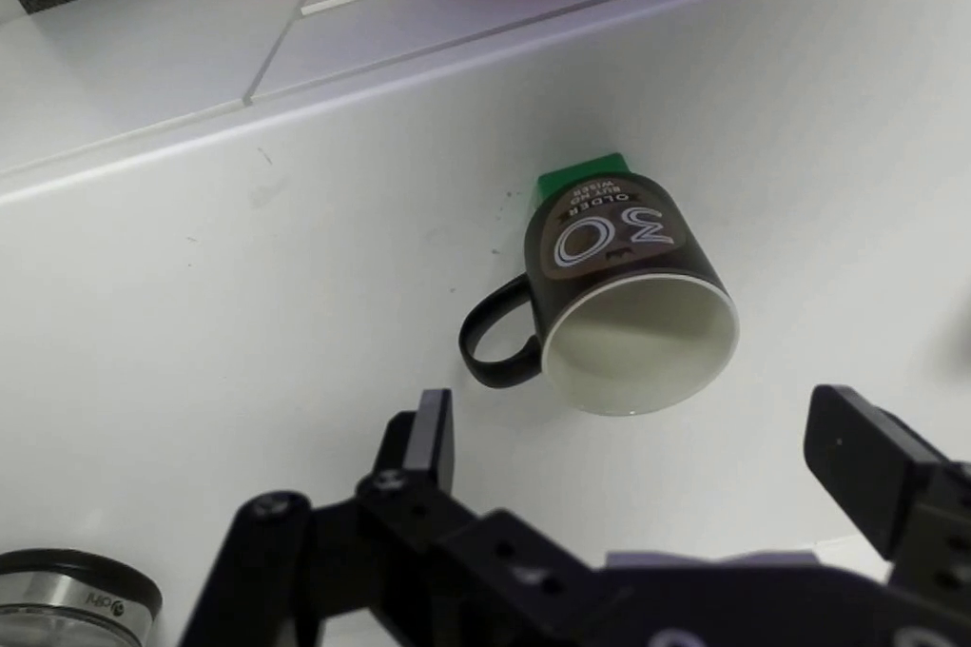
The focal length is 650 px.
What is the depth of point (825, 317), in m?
0.471
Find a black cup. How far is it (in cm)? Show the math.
Pixel: (657, 337)
Opposite edges: (525, 254), (713, 377)
Size in pixels = √((713 − 525)² + (377 − 254)²) = 225 px
Actual size ≈ 11.1 cm
Distance from the camera = focal length × actual size ÷ size in pixels = 650 × 11.1 ÷ 225 = 32.1 cm
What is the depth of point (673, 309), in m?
0.317
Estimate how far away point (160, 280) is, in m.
0.412
